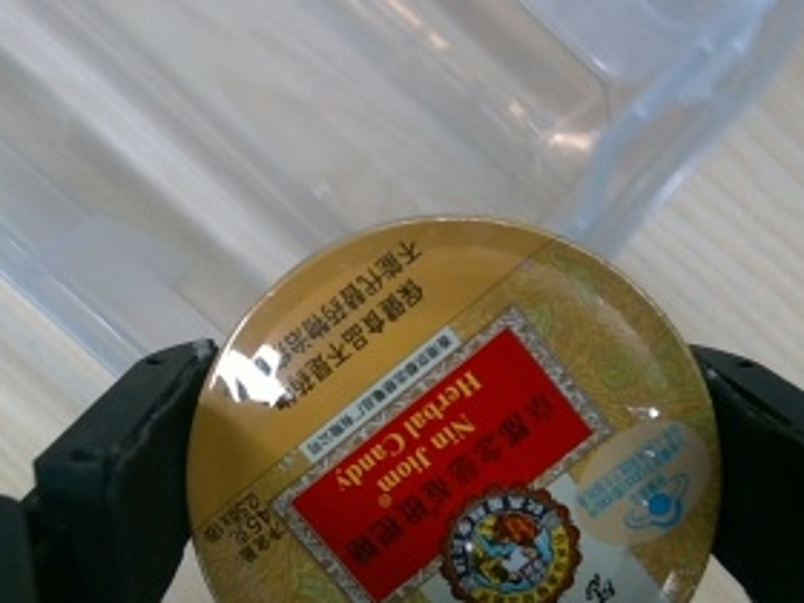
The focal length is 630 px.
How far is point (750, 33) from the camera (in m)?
0.249
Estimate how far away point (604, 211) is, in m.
0.249
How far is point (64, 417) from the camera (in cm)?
24.5
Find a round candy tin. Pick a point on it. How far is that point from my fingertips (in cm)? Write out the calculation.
Where the fingertips would meet: at (436, 377), depth ≈ 11.2 cm
Round candy tin: at (452, 449), depth ≈ 6.9 cm
Ahead = object depth - fingertip depth = 6.9 - 11.2 = -4.3 cm
Right of the fingertips ≈ -0.2 cm
Down from the fingertips ≈ 0.5 cm
Total distance = √(ahead² + right² + down²) = √((-4.3)² + (-0.2)² + 0.5²) = 4.3 cm
